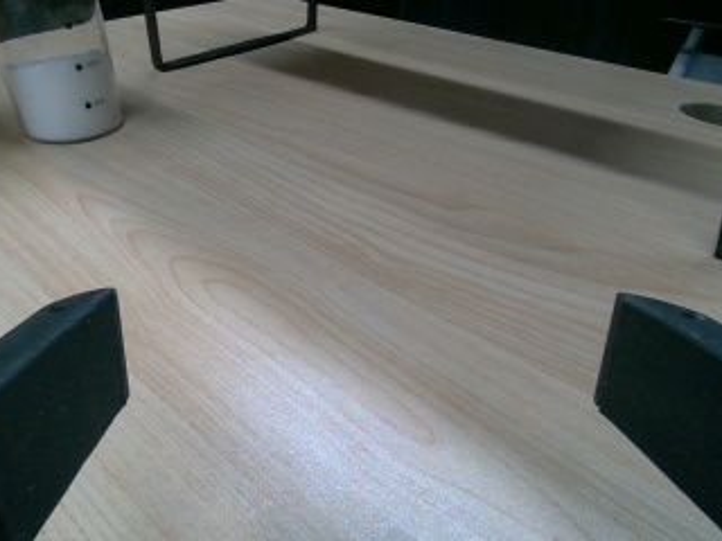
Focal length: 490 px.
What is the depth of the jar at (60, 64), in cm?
15.0
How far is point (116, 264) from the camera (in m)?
0.114
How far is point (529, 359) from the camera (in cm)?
9.5
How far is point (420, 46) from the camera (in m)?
0.274
